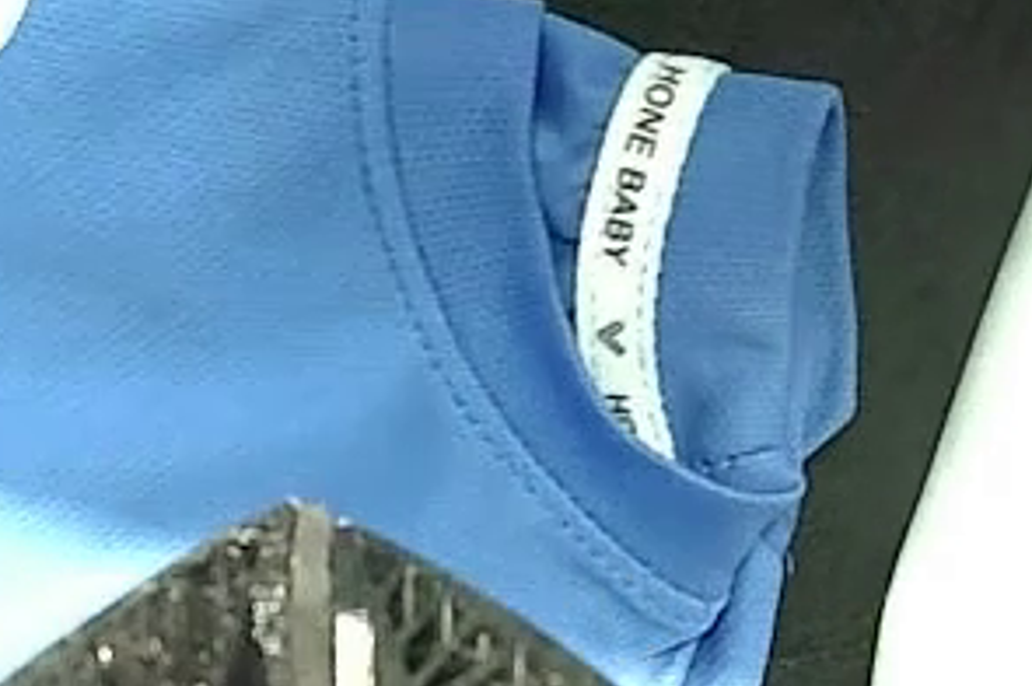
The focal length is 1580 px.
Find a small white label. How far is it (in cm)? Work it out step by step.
Location: (662, 99)
Edges: (617, 418), (666, 57)
Size in the image = √((666 − 617)² + (418 − 57)²) = 364 px
True size ≈ 4.9 cm
Depth = focal length × true size ÷ size in the image = 1580 × 4.9 ÷ 364 = 21.3 cm
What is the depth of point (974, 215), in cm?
23.2
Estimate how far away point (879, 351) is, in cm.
23.4
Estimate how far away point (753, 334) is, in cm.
21.0
